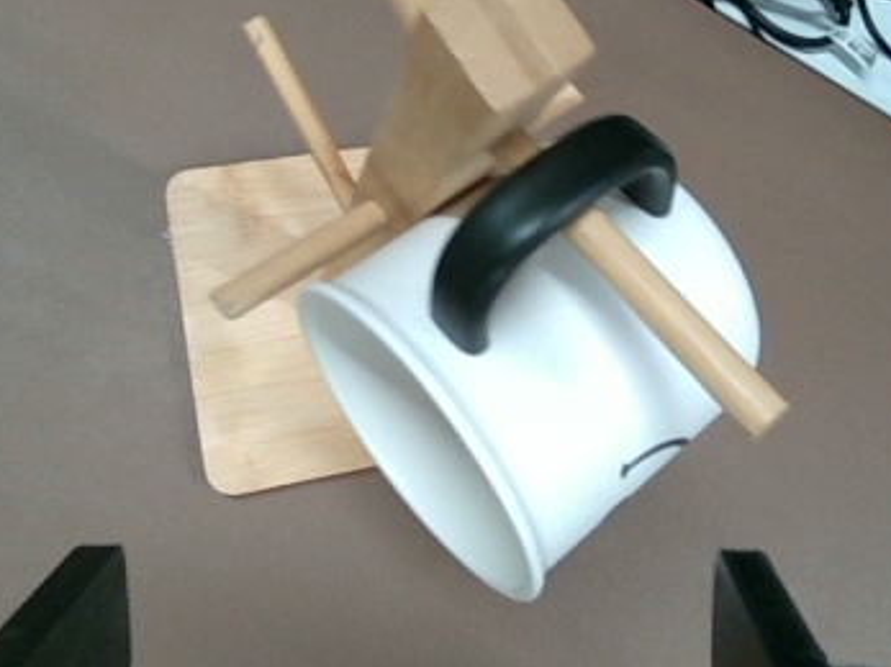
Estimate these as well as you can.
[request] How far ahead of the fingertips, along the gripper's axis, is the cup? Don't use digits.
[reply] two inches
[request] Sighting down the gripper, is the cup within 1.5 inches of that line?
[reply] yes
